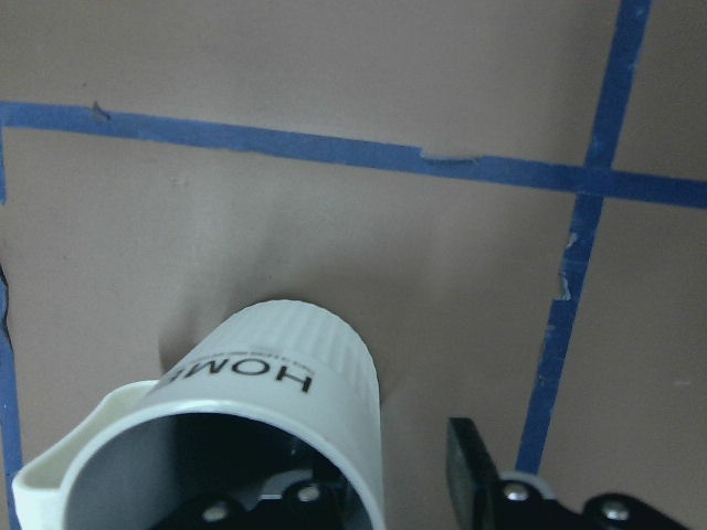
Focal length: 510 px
The distance from the camera to the spot at [498, 214] is 7.6 inches.
Along the camera's viewing axis, the spot at [464, 152] is 7.5 inches out.
The estimated distance from the spot at [464, 152] to the spot at [357, 177] is 1.6 inches.
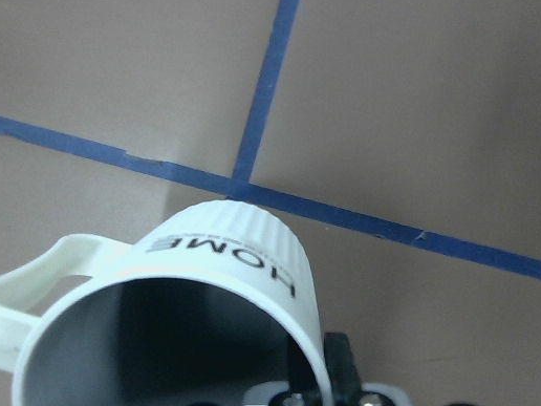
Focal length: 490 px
The distance from the camera to the spot at [334, 164] is 10.0 inches.
Along the camera's viewing axis, the spot at [203, 156] is 10.2 inches out.
The estimated distance from the spot at [137, 227] to the spot at [510, 75] is 8.2 inches.
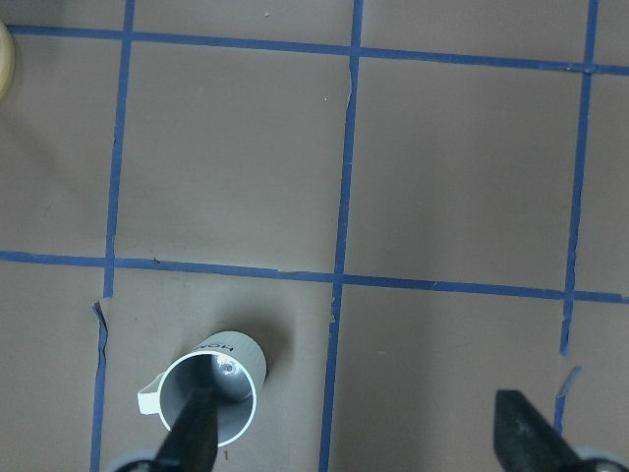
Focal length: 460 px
The distance from the camera to the spot at [82, 148] is 18.8 inches.
Along the camera's viewing axis, the spot at [19, 300] is 18.8 inches out.
The estimated distance from the spot at [273, 361] to the spot at [366, 326] is 4.1 inches.
